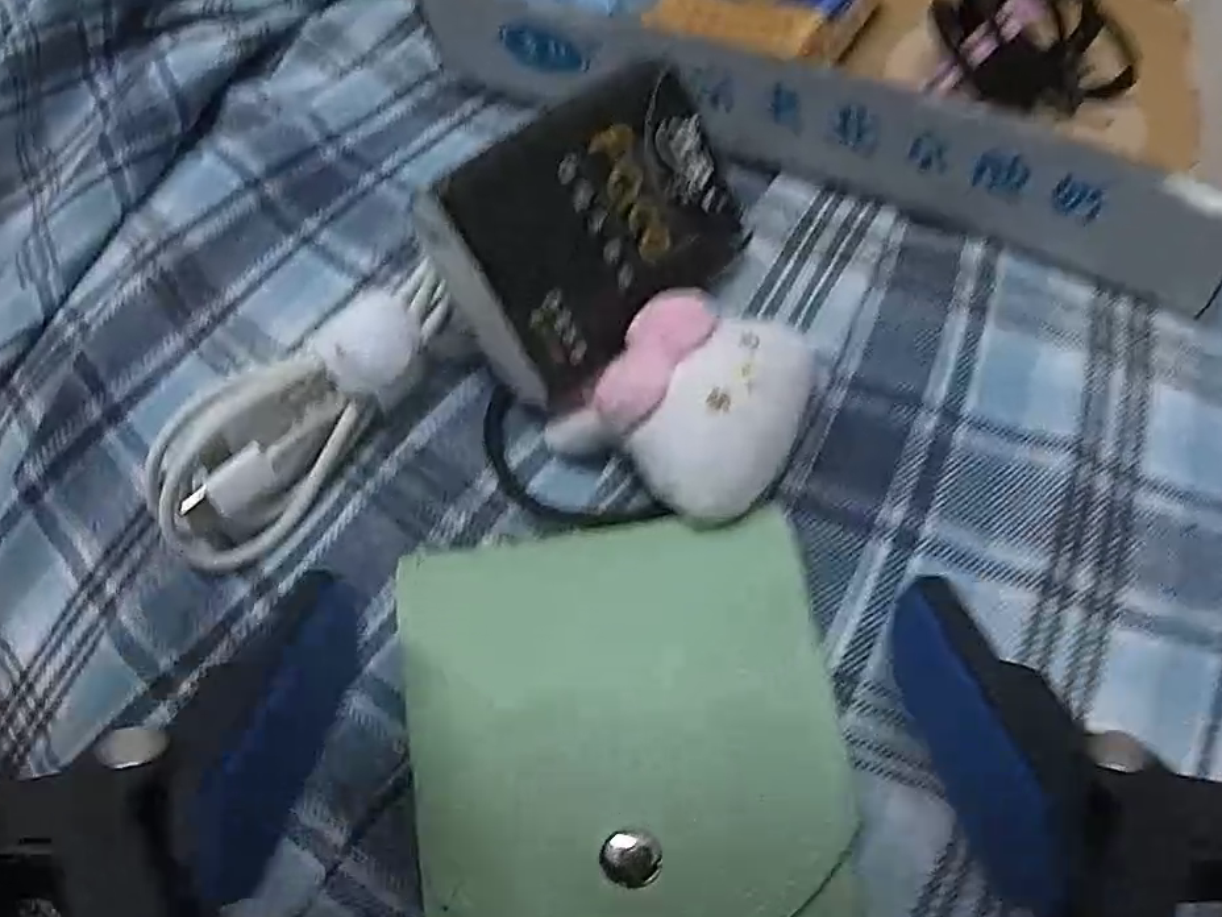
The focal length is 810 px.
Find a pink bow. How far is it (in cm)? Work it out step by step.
Location: (640, 381)
Opposite edges: (602, 422), (699, 291)
Span in the image = √((699 − 602)² + (422 − 291)²) = 163 px
Real span ≈ 3.1 cm
Distance from the camera = focal length × real span ÷ span in the image = 810 × 3.1 ÷ 163 = 15.4 cm
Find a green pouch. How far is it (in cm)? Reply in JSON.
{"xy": [622, 779], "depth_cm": 11.6}
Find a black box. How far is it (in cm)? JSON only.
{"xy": [589, 239], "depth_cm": 15.3}
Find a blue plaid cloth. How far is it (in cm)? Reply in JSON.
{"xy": [1083, 489], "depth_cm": 14.4}
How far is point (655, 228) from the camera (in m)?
0.161
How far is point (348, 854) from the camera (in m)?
0.117
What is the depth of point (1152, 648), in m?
0.122
